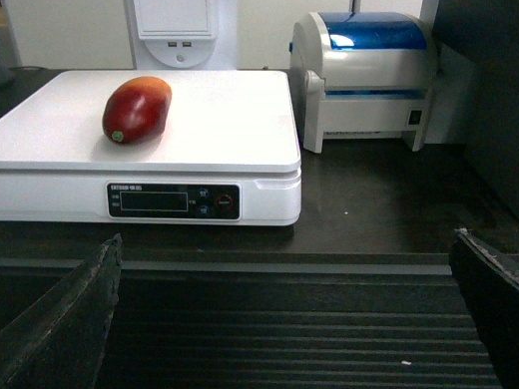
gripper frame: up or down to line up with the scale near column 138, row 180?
Down.
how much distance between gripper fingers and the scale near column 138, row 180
31.5 cm.
